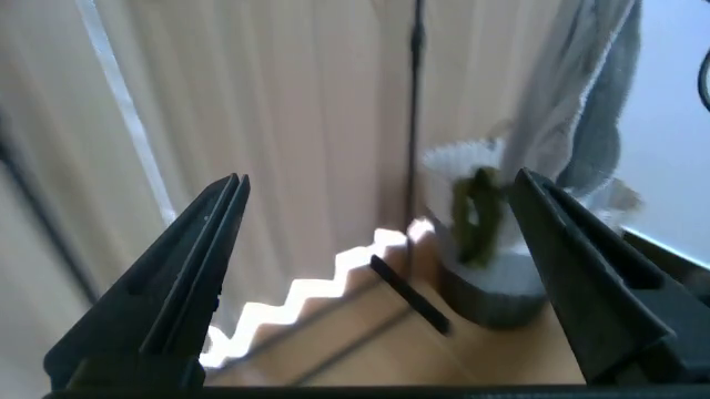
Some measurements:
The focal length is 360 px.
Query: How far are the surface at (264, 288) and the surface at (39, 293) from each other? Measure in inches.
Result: roughly 20.6 inches
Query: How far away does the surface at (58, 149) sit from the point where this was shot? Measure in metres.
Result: roughly 0.672 metres
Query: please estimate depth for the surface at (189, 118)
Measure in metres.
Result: roughly 0.781 metres
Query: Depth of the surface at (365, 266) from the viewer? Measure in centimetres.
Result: roughly 131.0 centimetres
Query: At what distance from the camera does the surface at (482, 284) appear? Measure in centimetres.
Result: roughly 99.7 centimetres
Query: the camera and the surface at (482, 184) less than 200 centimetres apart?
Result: yes
